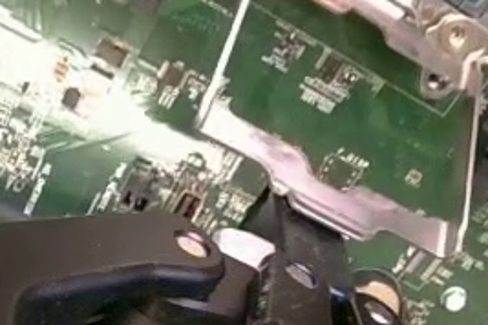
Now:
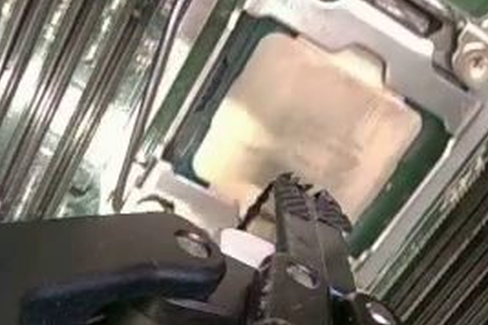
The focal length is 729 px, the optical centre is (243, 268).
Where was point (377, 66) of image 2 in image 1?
out of view
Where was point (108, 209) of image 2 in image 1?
out of view
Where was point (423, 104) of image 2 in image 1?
out of view
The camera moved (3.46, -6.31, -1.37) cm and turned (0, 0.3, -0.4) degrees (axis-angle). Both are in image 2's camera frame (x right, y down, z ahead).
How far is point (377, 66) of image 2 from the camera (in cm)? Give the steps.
Match in image 1: out of view, so can't triangulate
Depth by eye ≈ 16.0 cm
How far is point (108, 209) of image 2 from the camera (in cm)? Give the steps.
Match in image 1: out of view, so can't triangulate
Depth by eye ≈ 18.2 cm
